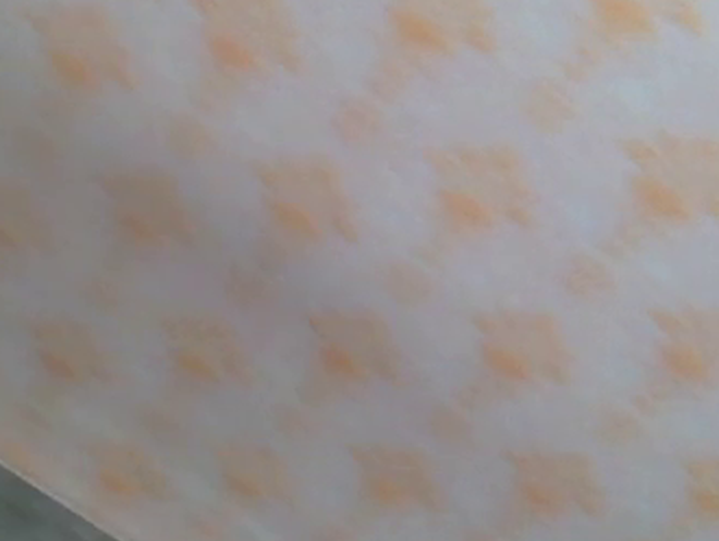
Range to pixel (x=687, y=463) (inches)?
18.9 in.

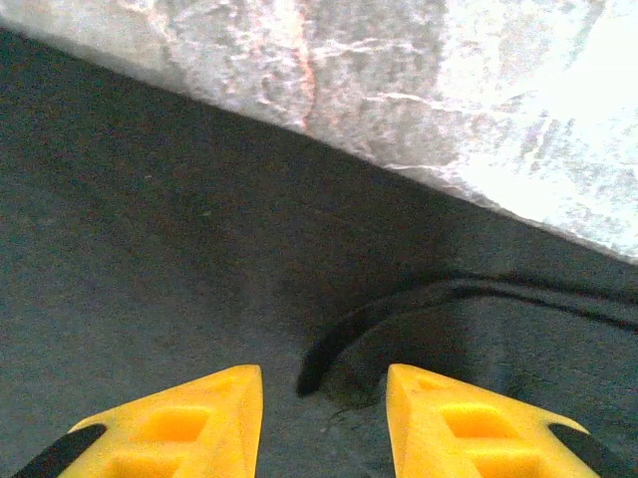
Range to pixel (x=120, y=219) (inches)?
3.9 in.

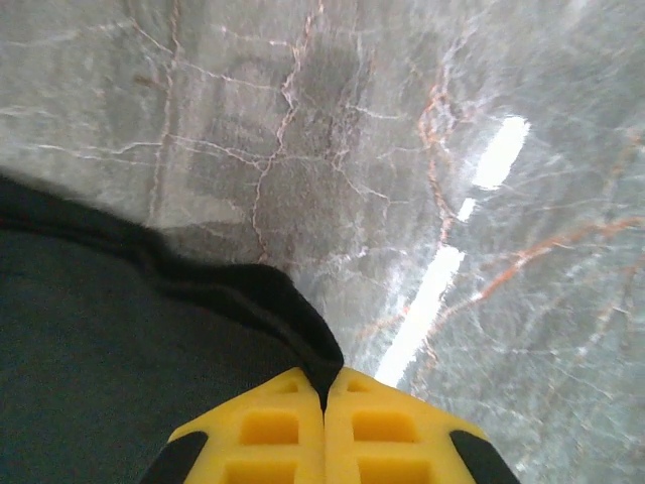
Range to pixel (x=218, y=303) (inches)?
4.9 in.

